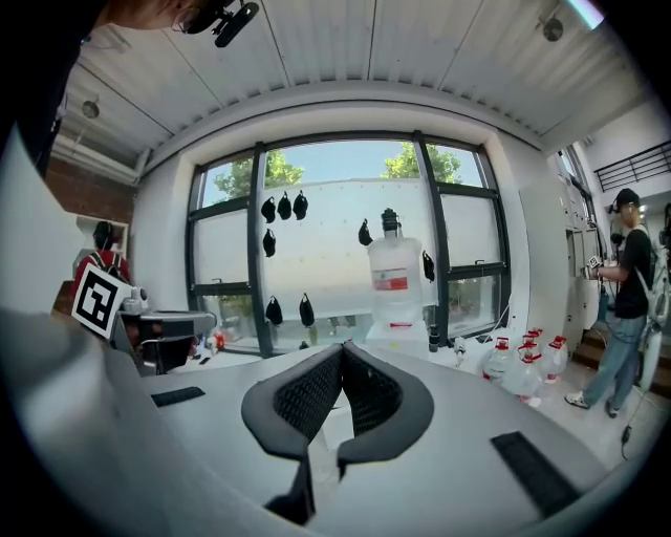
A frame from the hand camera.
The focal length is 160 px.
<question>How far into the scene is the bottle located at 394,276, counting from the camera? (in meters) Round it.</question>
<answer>0.7</answer>
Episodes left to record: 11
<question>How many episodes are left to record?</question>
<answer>There are 11 episodes left to record.</answer>
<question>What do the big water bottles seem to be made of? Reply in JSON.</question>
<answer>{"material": "clear plastic"}</answer>
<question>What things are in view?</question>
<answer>In view are a large window, plastic water bottles, small black items on the window, a black-and-white square marker, a dark gripper and people.</answer>
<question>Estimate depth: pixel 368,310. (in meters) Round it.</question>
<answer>1.4</answer>
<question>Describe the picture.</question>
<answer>A wide fisheye view from a gripper shows a bright room with a large window, water bottles and people standing around.</answer>
